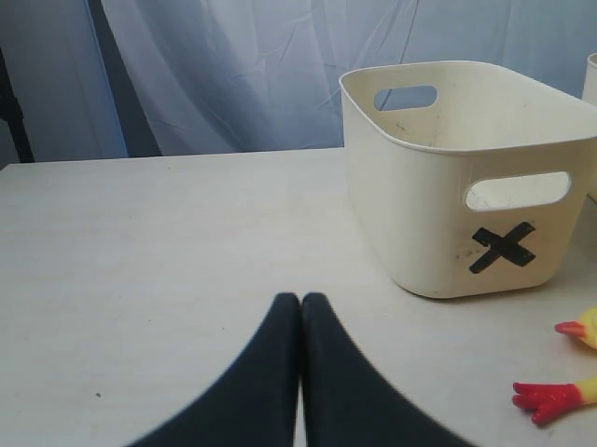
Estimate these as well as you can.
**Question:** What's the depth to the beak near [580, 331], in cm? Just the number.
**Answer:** 33.8

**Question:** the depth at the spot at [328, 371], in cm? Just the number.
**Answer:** 8.0

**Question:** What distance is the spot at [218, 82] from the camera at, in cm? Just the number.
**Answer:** 85.5

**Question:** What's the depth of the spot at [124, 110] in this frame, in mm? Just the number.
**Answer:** 954

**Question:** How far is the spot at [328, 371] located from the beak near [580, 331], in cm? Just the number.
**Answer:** 33.4

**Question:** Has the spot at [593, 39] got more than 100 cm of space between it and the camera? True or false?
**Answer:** False.

